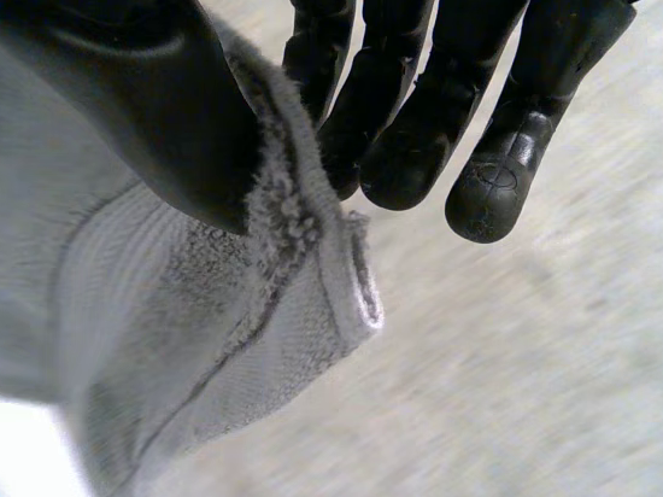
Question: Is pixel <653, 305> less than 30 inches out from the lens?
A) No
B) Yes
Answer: B

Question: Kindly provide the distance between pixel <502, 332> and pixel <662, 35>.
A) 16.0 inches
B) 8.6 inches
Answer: A

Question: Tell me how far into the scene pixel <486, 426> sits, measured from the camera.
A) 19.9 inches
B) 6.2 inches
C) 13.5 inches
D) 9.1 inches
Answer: A

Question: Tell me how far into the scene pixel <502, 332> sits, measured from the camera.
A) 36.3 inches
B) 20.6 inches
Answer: B

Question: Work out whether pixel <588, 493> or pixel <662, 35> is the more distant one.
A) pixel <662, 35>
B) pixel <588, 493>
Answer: A

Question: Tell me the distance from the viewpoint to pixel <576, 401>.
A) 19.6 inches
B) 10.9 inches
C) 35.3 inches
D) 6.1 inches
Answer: A

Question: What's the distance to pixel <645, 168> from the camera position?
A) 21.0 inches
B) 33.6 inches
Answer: A

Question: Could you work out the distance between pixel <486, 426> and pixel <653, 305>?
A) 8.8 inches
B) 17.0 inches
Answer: A

